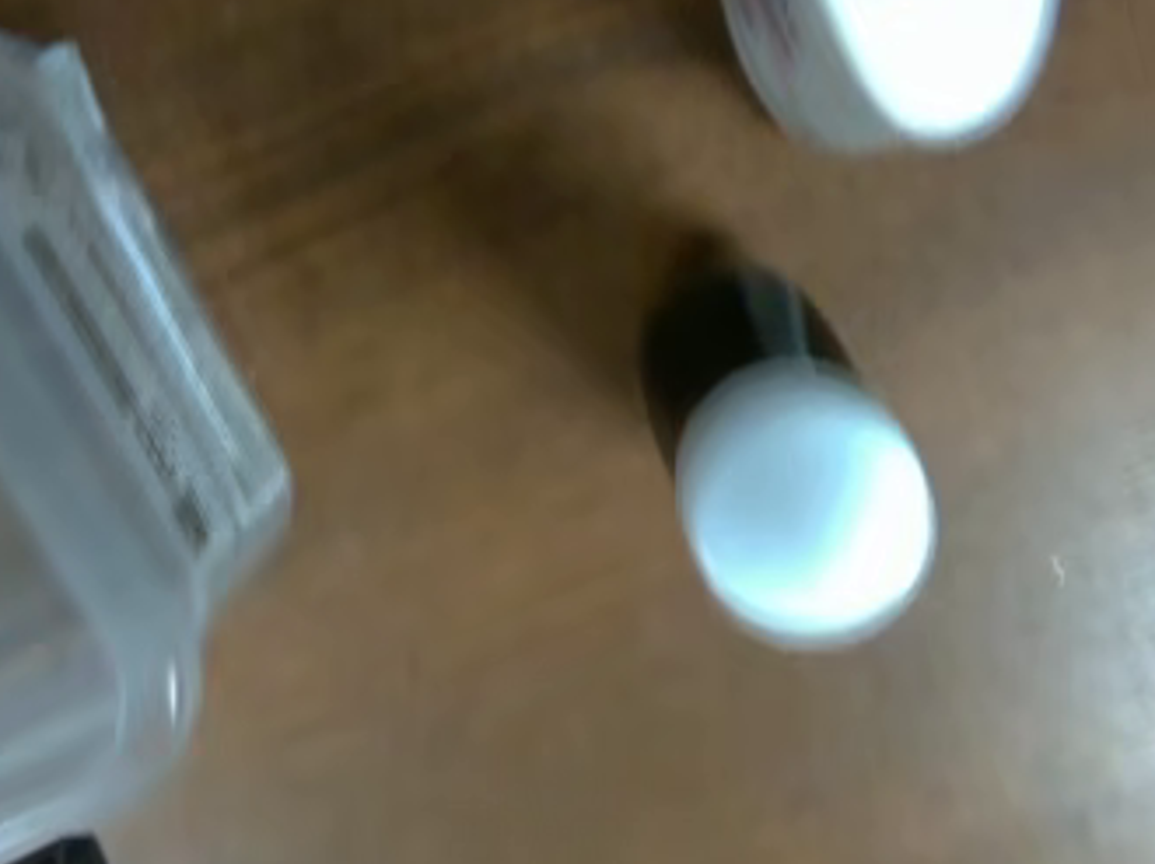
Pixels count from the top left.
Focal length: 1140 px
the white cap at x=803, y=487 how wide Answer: That'd be about 2.9 cm.
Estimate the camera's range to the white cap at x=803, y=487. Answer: It's roughly 13.3 cm from the lens.
